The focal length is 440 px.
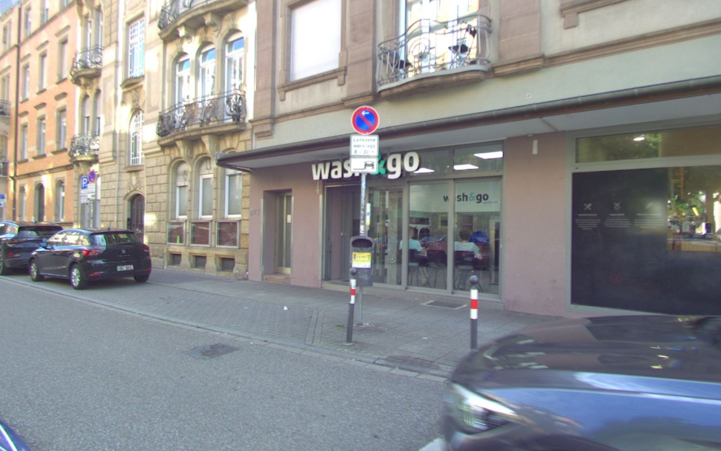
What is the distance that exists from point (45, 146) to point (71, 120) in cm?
345

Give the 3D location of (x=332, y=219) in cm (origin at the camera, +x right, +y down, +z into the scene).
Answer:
(-69, -14, 1070)

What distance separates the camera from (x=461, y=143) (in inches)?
325

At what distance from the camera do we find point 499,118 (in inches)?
267

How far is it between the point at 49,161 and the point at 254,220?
55.2 feet

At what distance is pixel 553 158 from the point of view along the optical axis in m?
7.23

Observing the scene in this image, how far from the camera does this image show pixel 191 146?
46.2ft

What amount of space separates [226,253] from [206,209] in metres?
2.38

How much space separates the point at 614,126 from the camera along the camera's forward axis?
22.0ft

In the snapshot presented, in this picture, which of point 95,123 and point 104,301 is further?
point 95,123

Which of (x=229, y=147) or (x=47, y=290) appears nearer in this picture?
(x=47, y=290)

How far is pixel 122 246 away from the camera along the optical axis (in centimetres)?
1076

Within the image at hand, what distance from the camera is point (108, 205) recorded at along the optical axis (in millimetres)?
17838

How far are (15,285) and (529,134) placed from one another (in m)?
12.7

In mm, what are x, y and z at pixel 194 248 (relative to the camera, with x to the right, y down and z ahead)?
(-5241, 696, 13843)

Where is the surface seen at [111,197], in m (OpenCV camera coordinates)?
(-10.01, -1.08, 17.63)

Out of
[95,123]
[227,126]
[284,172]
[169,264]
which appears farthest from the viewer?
[95,123]

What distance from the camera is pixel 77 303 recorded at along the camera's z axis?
28.5ft

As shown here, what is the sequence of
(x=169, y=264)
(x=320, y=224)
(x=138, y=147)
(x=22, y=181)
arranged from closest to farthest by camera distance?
(x=320, y=224) → (x=169, y=264) → (x=138, y=147) → (x=22, y=181)

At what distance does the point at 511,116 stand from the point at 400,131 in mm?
1927

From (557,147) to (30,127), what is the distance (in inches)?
1088

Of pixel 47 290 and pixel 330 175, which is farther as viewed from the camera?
pixel 47 290

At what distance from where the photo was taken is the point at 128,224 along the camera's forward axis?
56.9 ft
